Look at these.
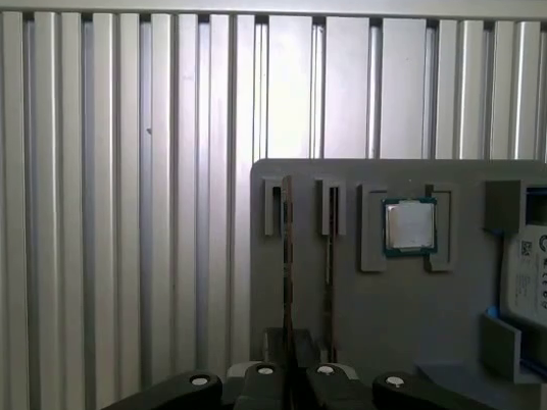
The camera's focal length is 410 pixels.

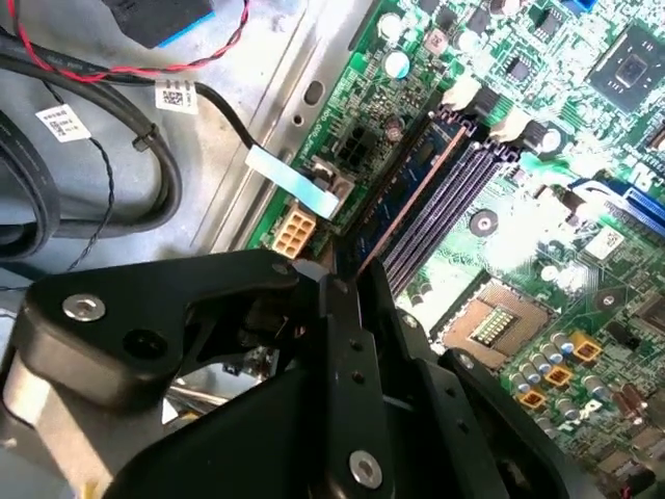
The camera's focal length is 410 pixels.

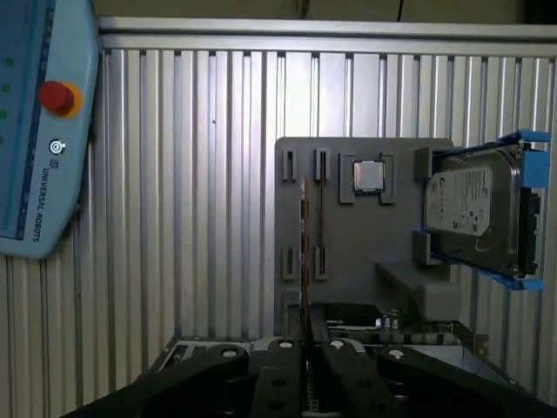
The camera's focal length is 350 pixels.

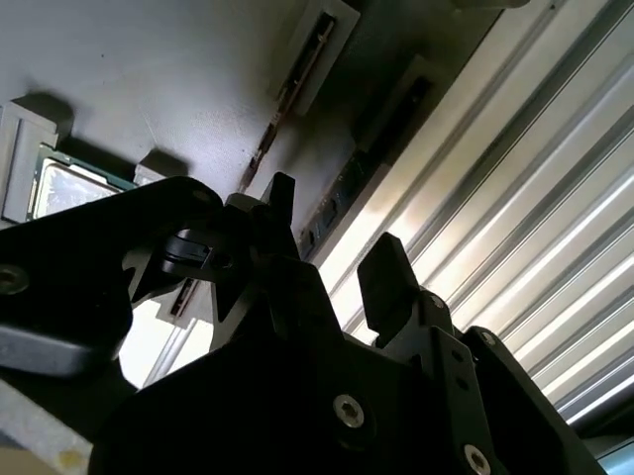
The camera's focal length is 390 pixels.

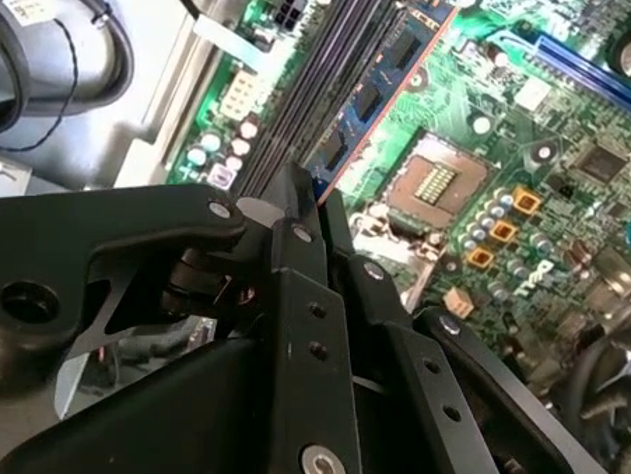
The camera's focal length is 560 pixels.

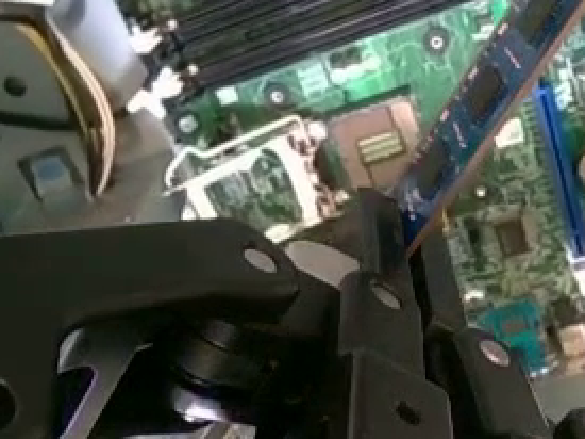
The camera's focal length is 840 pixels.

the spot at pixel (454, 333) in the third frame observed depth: 32.3 cm
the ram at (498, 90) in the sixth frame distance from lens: 14.0 cm
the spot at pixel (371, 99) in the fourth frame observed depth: 15.1 cm
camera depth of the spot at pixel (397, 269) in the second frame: 16.4 cm
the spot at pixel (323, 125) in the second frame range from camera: 15.1 cm
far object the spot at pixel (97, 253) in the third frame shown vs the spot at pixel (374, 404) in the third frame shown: the spot at pixel (97, 253) in the third frame shown
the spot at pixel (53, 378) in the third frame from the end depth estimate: 6.1 cm
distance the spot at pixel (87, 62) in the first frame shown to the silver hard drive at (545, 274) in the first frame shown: 32.0 cm
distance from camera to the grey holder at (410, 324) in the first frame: 28.2 cm
